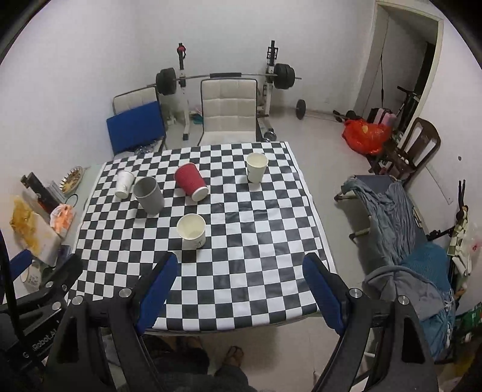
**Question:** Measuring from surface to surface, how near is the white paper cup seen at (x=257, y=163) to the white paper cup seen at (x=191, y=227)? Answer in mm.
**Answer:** 241 millimetres

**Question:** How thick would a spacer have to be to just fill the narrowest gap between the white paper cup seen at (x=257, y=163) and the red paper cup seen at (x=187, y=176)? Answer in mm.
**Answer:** 150 millimetres

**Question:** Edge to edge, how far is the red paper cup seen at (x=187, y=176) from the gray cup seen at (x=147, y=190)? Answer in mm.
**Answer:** 64 millimetres

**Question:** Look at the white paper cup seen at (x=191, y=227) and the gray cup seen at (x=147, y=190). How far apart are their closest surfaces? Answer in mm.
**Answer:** 131 millimetres

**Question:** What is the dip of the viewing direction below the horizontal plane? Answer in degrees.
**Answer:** 52 deg

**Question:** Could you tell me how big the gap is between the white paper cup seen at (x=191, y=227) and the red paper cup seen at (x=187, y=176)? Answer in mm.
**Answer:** 103 millimetres

